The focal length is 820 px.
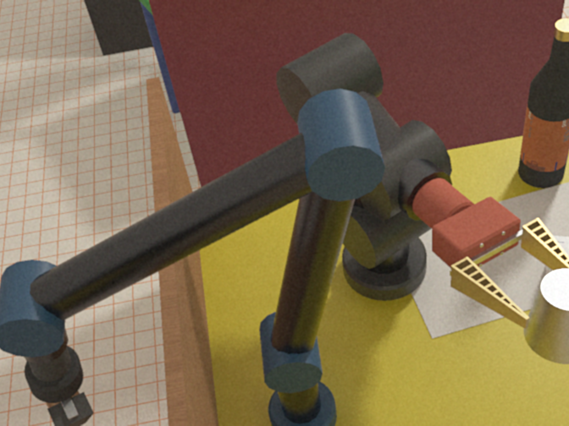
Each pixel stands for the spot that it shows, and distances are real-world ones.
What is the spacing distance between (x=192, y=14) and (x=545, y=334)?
947 mm

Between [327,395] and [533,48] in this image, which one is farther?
[533,48]

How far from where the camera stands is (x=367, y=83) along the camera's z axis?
108.9 cm

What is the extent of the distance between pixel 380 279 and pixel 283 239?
197mm

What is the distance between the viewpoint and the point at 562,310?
873mm

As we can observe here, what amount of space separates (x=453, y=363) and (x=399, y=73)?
765 millimetres

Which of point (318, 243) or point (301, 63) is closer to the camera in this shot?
point (318, 243)

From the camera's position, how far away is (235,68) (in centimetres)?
166.2

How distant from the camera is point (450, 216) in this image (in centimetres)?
102.1

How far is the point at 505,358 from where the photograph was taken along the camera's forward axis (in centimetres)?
116.1

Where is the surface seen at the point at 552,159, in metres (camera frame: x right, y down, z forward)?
(0.429, -0.086, 1.307)

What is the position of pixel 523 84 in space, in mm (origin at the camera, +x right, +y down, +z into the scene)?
(530, -286, 1813)

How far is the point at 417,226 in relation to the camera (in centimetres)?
117.5

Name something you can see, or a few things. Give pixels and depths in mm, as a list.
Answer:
- cup (565, 318): 877 mm
- bottle (551, 113): 1236 mm

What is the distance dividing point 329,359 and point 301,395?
0.535ft

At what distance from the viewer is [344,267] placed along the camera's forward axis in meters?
1.259

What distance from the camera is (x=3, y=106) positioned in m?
2.628
